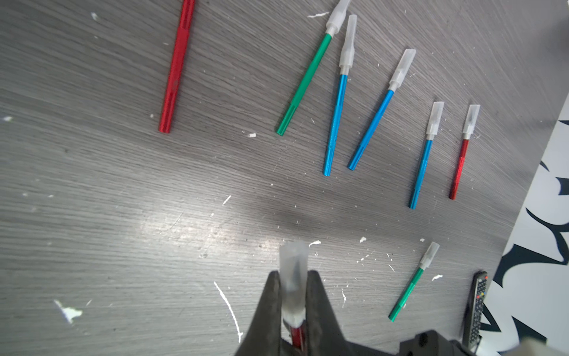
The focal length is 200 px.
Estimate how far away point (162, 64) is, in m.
0.136
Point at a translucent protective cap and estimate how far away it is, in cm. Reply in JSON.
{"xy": [396, 82], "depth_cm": 22.1}
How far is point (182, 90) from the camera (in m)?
0.144
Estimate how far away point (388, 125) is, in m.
0.240
